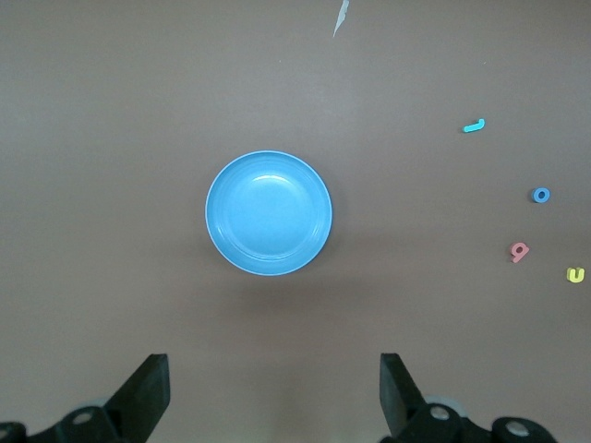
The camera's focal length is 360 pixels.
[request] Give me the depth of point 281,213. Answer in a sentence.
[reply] The estimated depth of point 281,213 from the camera is 57.5 centimeters.
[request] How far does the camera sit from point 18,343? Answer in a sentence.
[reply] The camera is separated from point 18,343 by 62.5 centimeters.
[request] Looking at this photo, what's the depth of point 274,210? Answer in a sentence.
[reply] The estimated depth of point 274,210 from the camera is 57.5 centimeters.
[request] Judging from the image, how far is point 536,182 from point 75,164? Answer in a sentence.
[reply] Point 536,182 and point 75,164 are 73.8 centimeters apart.
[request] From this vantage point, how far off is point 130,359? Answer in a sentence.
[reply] The estimated depth of point 130,359 from the camera is 62.9 centimeters.
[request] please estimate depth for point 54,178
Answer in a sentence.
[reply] Point 54,178 sits 57.3 centimeters from the camera.
